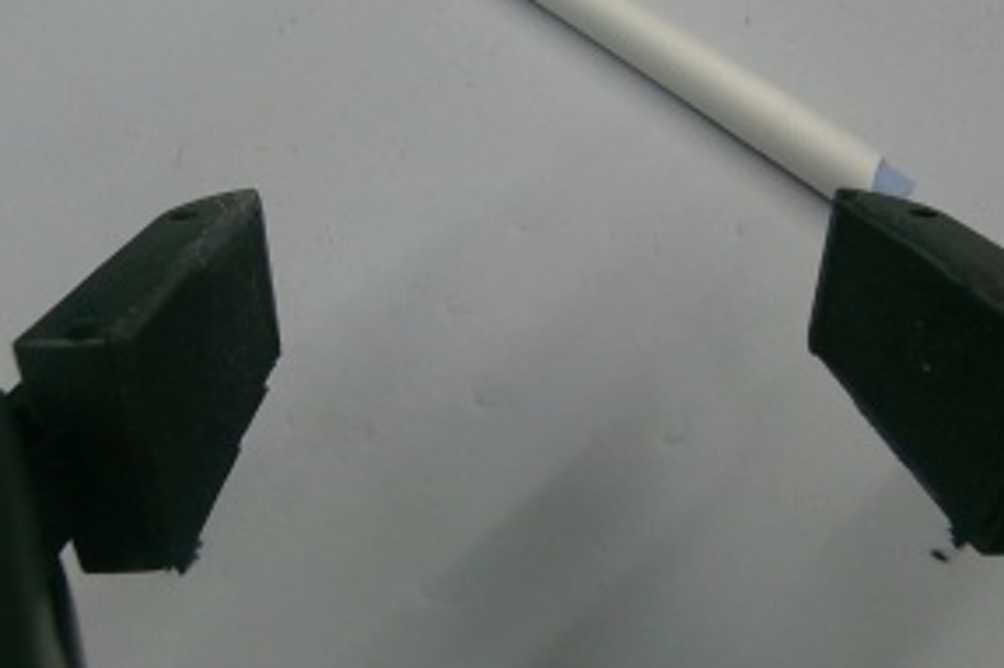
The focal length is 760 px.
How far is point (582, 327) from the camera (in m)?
0.151
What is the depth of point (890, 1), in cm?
18.1
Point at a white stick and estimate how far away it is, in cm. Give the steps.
Pixel: (802, 141)
Opposite edges: (650, 76), (680, 29)
Size in the image = sqrt((680 - 650)**2 + (76 - 29)**2) = 56 px
Real size ~ 1.2 cm
Distance from the camera = focal length * real size / size in the image = 760 * 1.2 / 56 = 16.3 cm
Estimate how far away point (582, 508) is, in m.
0.135
